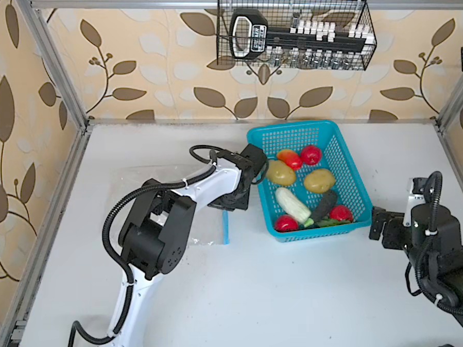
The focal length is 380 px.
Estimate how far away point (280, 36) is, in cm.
85.4
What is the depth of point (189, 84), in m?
1.151
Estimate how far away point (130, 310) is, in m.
0.611
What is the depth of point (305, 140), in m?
1.114
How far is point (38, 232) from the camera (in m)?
1.027
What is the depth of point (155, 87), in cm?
115.8
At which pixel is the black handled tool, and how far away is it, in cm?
(251, 34), 84.7 cm
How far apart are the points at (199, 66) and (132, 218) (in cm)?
62.3
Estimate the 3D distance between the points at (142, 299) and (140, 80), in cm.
71.9
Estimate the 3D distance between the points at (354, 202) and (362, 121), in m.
0.393
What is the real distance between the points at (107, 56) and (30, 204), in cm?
45.2
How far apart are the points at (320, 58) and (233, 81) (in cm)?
32.3
